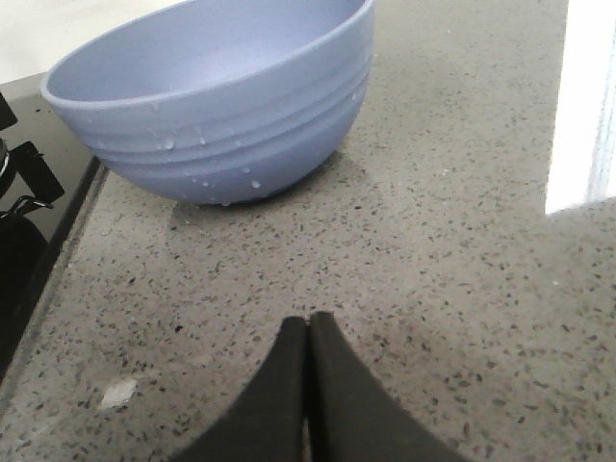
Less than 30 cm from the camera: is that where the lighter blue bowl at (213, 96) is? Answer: Yes.
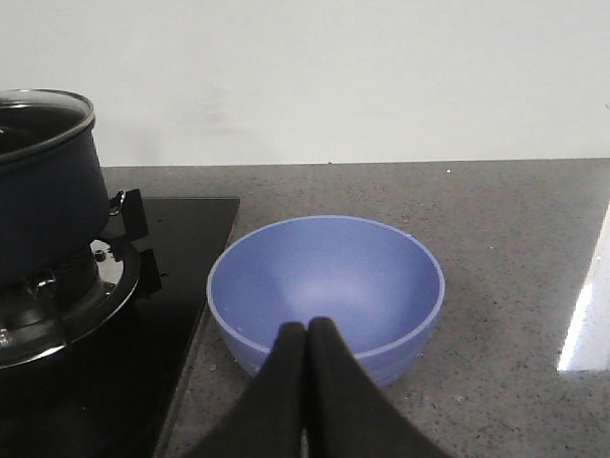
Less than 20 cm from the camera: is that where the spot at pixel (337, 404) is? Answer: Yes.
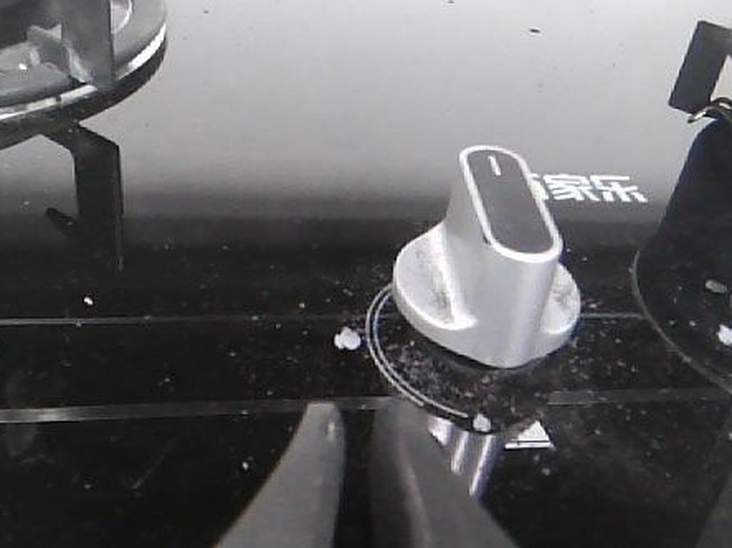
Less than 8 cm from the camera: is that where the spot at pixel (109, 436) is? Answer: No.
